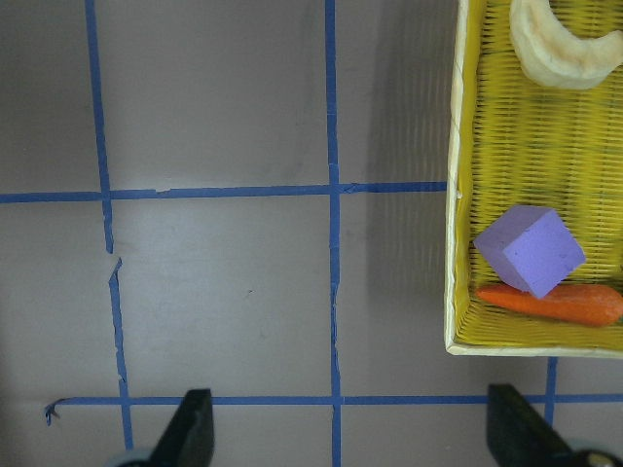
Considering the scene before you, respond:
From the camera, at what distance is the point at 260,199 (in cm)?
47.3

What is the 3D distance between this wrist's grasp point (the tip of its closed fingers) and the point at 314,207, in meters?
0.32

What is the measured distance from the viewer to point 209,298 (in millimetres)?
494

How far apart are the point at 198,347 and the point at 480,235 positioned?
0.33 metres

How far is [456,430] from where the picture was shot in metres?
0.51

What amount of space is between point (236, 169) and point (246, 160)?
0.050ft

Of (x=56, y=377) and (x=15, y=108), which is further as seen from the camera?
(x=56, y=377)

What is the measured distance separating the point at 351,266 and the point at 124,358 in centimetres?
27.8

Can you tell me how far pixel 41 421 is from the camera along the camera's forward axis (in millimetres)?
530

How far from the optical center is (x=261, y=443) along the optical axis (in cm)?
52.0

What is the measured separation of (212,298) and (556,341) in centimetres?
34.6

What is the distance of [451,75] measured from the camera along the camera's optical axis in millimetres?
446

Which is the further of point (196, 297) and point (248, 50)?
point (196, 297)

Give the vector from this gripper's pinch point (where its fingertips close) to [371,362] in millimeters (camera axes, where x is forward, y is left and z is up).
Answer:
(337, -52, -82)

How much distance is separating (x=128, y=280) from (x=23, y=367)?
0.17 m

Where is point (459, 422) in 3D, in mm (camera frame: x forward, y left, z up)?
(504, -164, -210)

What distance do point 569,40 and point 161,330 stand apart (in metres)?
0.50

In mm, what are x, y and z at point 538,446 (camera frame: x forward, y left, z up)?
(112, -56, -53)

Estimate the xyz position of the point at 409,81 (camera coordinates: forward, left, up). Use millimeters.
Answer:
(448, -96, 153)

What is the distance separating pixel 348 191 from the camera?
0.47 metres

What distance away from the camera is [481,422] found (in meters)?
0.50

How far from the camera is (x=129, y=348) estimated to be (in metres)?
0.51

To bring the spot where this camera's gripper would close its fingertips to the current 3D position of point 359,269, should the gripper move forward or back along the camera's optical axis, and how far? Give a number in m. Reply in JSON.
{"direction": "forward", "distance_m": 0.321}

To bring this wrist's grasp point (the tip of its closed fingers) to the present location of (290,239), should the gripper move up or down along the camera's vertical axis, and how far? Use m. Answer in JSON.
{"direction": "up", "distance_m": 0.053}
